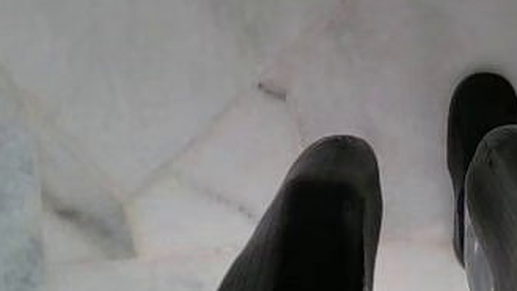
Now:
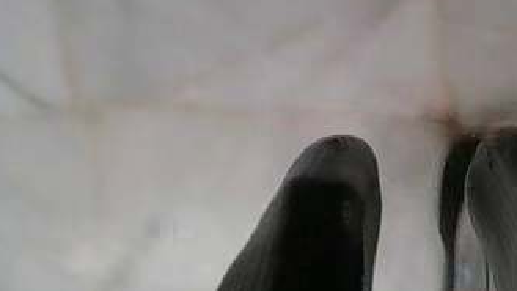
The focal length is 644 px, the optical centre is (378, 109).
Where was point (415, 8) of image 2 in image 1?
out of view
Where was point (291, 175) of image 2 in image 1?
on the gripper
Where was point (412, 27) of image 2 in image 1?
out of view
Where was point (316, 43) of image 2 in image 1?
out of view
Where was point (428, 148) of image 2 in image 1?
out of view
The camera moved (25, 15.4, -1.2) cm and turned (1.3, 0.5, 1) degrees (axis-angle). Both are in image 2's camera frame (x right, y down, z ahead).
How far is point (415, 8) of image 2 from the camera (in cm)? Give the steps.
In image 1: out of view, so can't triangulate
Depth by eye: about 64.5 cm
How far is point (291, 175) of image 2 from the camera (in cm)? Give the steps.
In image 1: it moves with the camera, so can't triangulate
Depth by eye: about 9.3 cm
